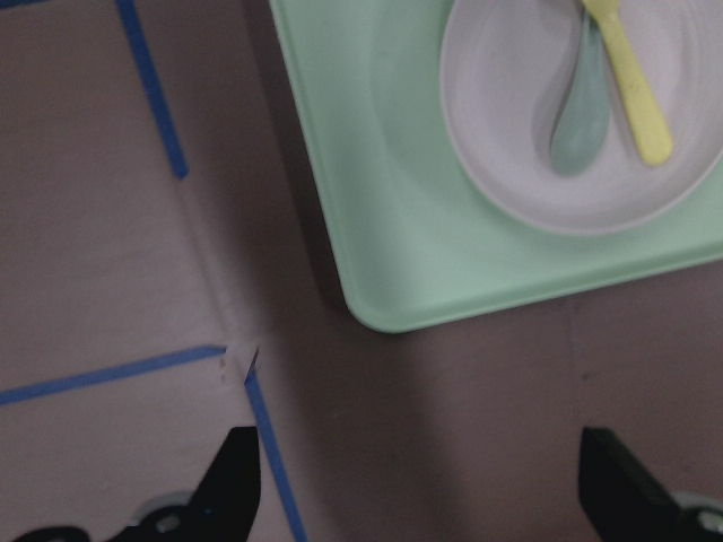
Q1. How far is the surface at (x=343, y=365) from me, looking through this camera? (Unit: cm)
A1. 36.8 centimeters

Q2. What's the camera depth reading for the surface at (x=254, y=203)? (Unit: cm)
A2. 33.7 centimeters

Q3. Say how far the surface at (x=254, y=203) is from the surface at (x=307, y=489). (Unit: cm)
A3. 21.4 centimeters

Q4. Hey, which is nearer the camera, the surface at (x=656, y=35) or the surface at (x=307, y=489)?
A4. The surface at (x=656, y=35)

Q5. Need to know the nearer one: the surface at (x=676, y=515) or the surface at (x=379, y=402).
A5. The surface at (x=676, y=515)

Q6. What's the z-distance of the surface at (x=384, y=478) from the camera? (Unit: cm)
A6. 39.2 centimeters

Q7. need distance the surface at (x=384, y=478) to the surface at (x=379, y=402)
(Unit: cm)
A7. 6.2 centimeters

